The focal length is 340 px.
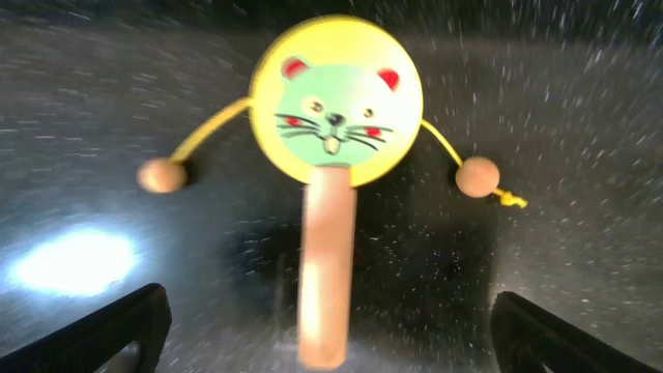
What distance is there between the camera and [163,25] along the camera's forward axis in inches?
4.62

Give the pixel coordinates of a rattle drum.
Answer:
[337,98]

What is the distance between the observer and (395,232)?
0.370 feet

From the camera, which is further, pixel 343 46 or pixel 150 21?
pixel 150 21

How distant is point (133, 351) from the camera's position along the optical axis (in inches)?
3.16

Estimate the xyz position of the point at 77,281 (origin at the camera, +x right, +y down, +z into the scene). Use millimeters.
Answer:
(-95, 34, 127)

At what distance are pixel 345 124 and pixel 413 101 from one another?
1.9cm

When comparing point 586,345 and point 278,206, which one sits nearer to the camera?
point 586,345

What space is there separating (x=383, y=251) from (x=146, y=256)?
8.5 centimetres

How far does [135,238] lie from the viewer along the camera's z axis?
0.404 ft

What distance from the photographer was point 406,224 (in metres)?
0.112

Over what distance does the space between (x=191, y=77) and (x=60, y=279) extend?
0.091 meters

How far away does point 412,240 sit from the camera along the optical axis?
0.112 metres

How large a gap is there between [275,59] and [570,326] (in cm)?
9.4

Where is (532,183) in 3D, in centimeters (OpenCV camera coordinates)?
(6.6, -0.2, 11.0)

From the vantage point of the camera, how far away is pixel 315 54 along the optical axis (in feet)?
0.298

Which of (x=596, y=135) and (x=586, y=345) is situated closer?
(x=586, y=345)

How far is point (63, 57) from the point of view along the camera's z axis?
0.121 metres
